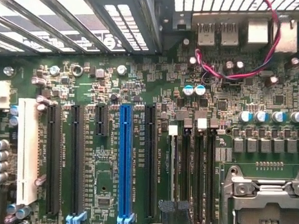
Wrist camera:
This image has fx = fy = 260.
Prompt: What distance separates point (136, 82) from the camera? Report lengths in meters. Just the number.
Response: 0.215

Prompt: Does the gap between the lens and the CPU socket at (269, 210) exceed 0.1 m? Yes or no?
Response: Yes.

Prompt: What distance is there between the CPU socket at (269, 210) and point (114, 114)? Report lengths in meters. Just the number.
Response: 0.147

Prompt: How far does the camera sit from point (288, 188)? Report lengths in meters. Just the number.
Response: 0.196

Prompt: Quick one: depth of point (6, 133)? Report lengths in meters. Just the number.
Response: 0.227

Prompt: Give me the depth of point (139, 137). Report lengths in meters. Just the number.
Response: 0.213

Prompt: What is the depth value of point (42, 163)? Report lengths in meters. Just the number.
Response: 0.222

Prompt: What's the spatial distance between point (139, 137) and point (136, 82)? Report lengths in meters. Just the number.
Response: 0.045

